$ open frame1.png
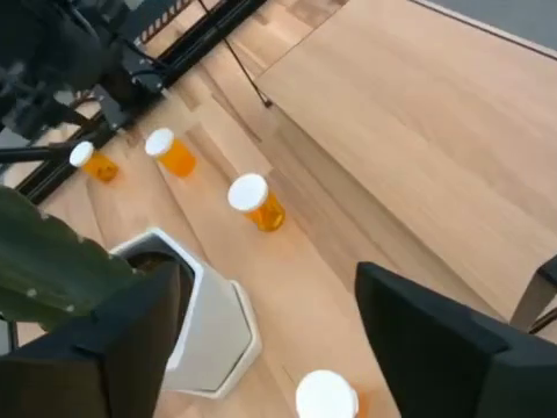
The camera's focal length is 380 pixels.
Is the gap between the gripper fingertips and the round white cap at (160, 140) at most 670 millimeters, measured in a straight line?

Yes

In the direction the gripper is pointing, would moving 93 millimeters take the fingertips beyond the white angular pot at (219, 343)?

No

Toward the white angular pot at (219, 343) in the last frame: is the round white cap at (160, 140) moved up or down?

Down

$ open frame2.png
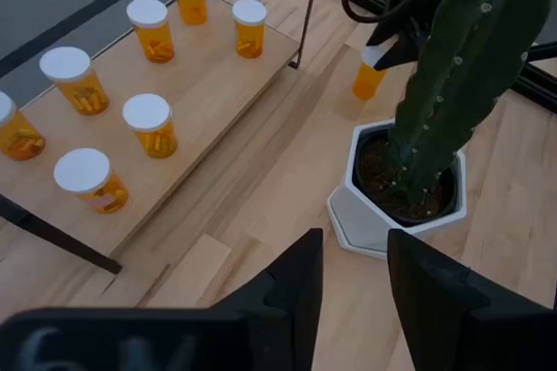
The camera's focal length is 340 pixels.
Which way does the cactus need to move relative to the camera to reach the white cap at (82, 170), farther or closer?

Farther

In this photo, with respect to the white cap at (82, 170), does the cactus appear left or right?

Right

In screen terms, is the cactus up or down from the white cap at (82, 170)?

Up

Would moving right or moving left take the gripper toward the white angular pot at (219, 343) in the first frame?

Left

